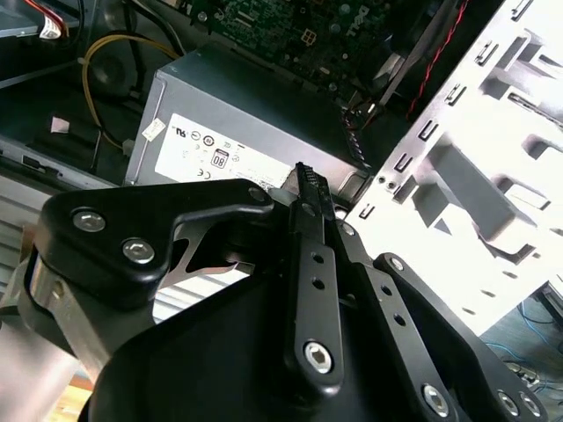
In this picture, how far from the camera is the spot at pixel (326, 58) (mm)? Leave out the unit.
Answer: 314
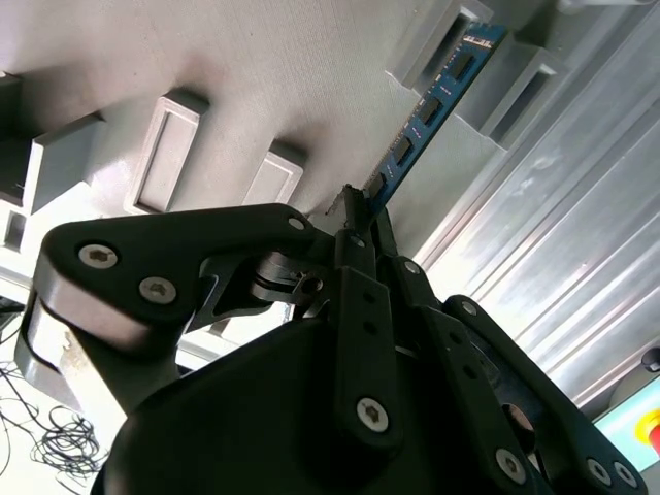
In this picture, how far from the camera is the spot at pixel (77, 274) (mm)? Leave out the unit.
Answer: 70
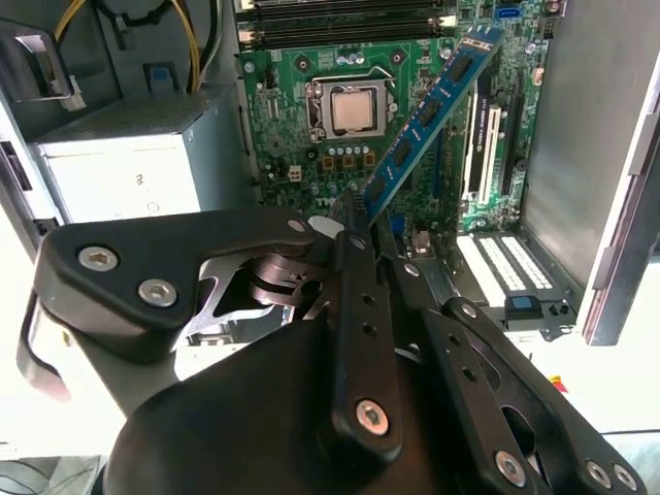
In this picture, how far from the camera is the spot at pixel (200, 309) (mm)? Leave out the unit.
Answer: 94
